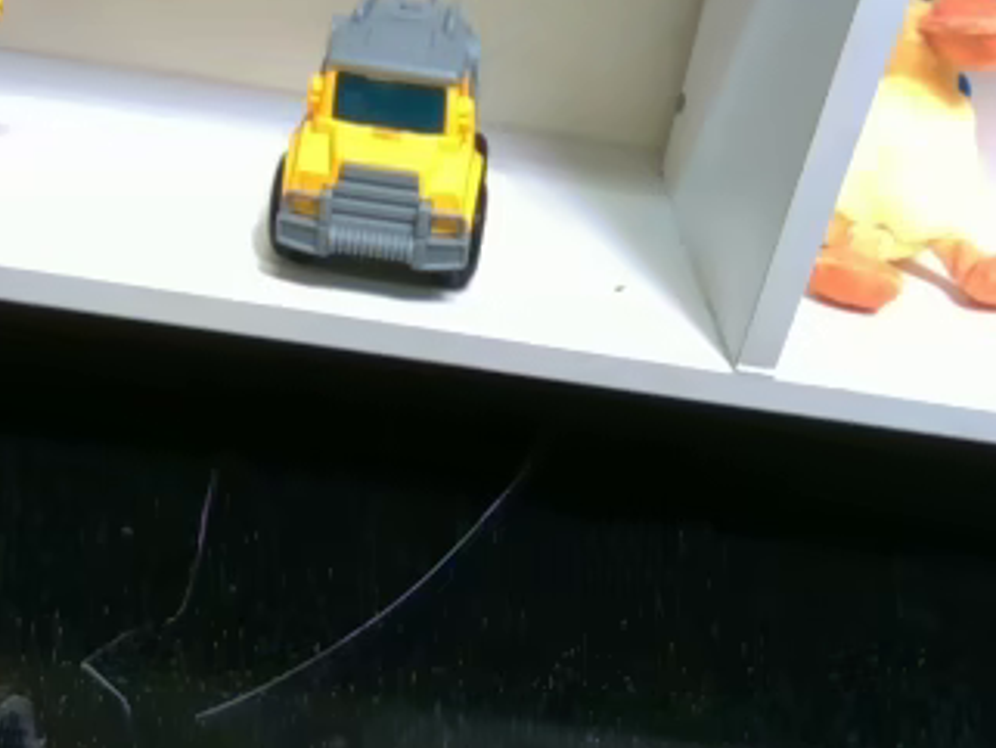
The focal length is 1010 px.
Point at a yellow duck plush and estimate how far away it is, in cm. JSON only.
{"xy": [910, 193], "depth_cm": 34.4}
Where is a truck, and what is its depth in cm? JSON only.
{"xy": [380, 175], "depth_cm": 27.8}
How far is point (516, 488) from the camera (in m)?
0.39
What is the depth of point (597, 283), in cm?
32.7
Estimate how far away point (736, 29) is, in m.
0.35
